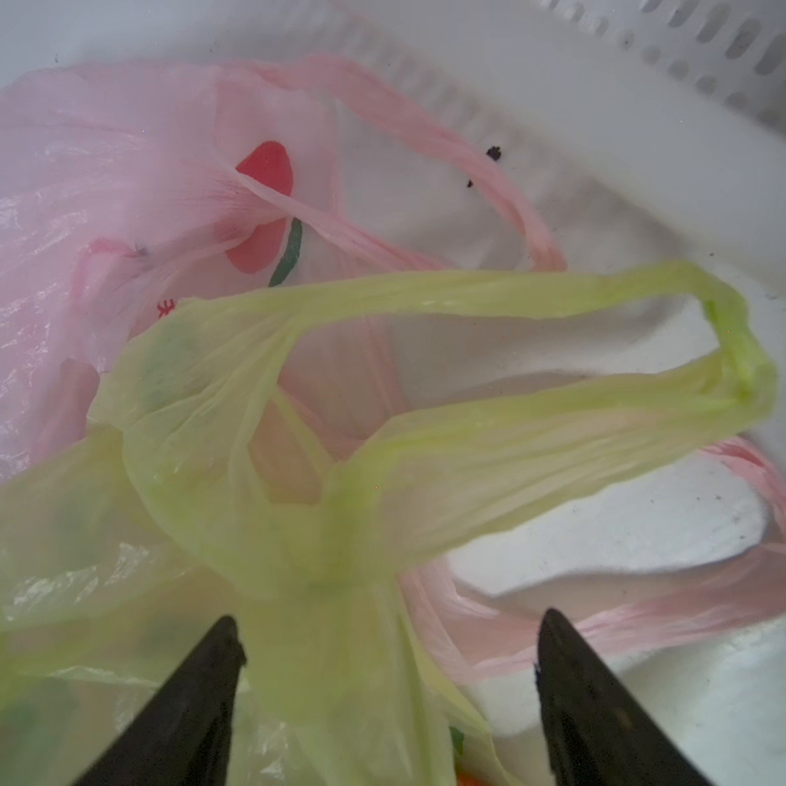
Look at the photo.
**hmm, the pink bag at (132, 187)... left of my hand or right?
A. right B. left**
B

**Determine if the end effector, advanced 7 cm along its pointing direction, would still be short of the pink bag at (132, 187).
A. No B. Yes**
B

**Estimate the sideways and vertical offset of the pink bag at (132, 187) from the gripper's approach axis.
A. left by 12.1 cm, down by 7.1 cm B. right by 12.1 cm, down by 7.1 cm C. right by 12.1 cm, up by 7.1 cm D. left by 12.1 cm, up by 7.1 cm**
D

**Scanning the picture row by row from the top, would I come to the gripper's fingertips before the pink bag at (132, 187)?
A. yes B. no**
B

